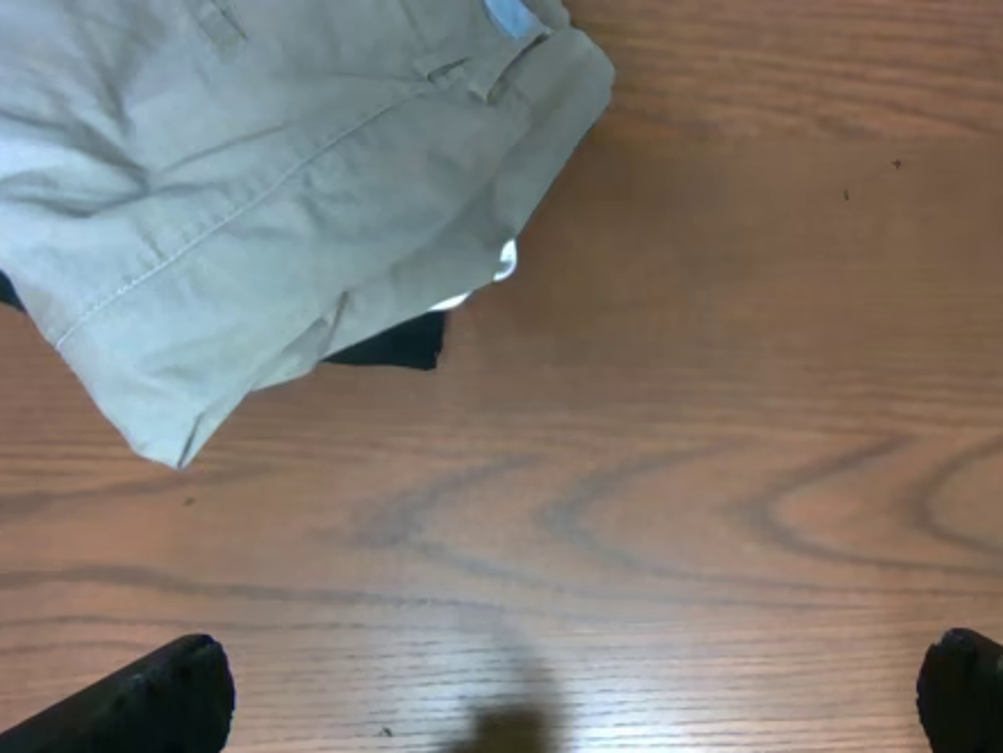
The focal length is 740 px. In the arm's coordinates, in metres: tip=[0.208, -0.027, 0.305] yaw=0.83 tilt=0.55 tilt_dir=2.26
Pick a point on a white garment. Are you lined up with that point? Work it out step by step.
White garment: at (242, 174)
Where the gripper would land: (523, 520)
Error right in the picture ≈ -0.111 m
Error up in the picture ≈ 0.137 m
Picture right, in the arm's axes = (cos(yaw), sin(yaw)) = (cos(0.83), sin(0.83)) = (0.675, 0.738)
Picture up, in the arm's axes = (-sin(yaw), cos(yaw)) = (-0.738, 0.675)
Move = error right × picture right + error up × picture up = -0.111 × (0.675, 0.738) + 0.137 × (-0.738, 0.675) = (-0.176, 0.011) m
Target = tip + move = (0.208, -0.027) + (-0.176, 0.011) = (0.032, -0.016) m
Distance to move = √((-0.176)² + 0.011²) = 0.176 m
Lined up (within 0.02 m)? 0.176 ≥ 0.02, so no
